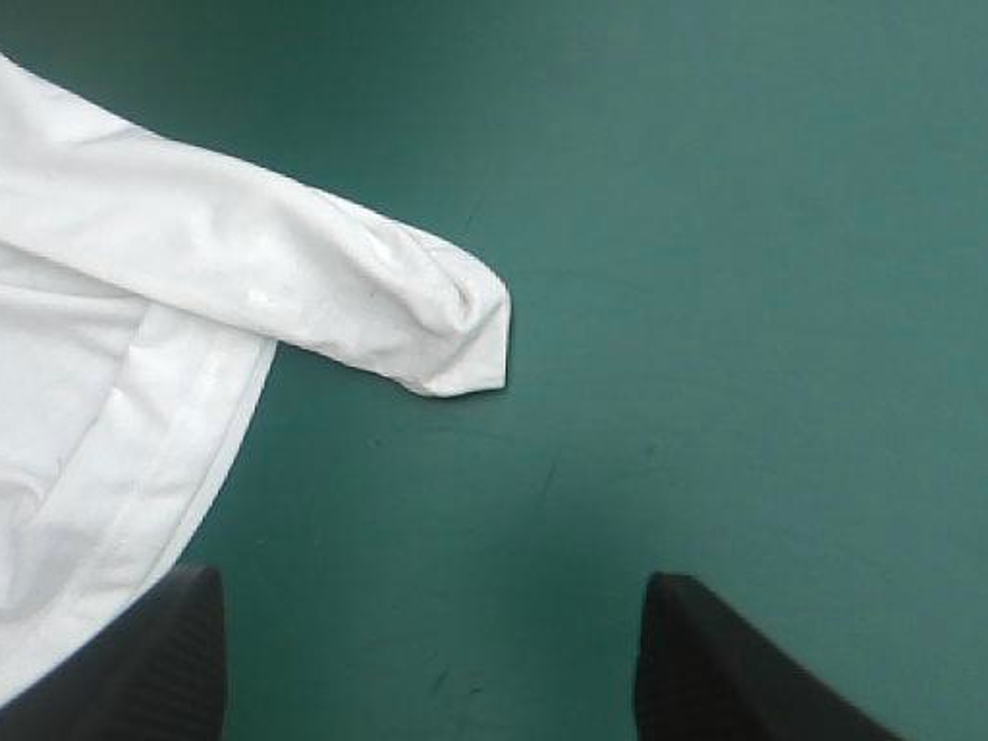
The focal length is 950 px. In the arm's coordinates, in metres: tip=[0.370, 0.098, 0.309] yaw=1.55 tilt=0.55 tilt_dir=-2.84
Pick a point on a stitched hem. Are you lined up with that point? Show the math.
Stitched hem: pixel (161, 491)
Going straight down, the gripper lands at: (538, 576)
Error right in the picture ~ -0.145 m
Error up in the picture ~ 0.029 m
Picture right, in the arm's axes = (cos(yaw), sin(yaw)) = (cos(1.55), sin(1.55)) = (0.021, 1.000)
Picture up, in the arm's axes = (-sin(yaw), cos(yaw)) = (-1.000, 0.021)
Move = error right * picture right + error up * picture up = -0.145 * (0.021, 1.000) + 0.029 * (-1.000, 0.021) = (-0.032, -0.144) m
New position = tip + move = (0.370, 0.098) + (-0.032, -0.144) = (0.338, -0.046) m
Distance to move = sqrt((-0.032)**2 + (-0.144)**2) = 0.148 m
Lined up (within 0.02 m)? 0.148 >= 0.02, so no
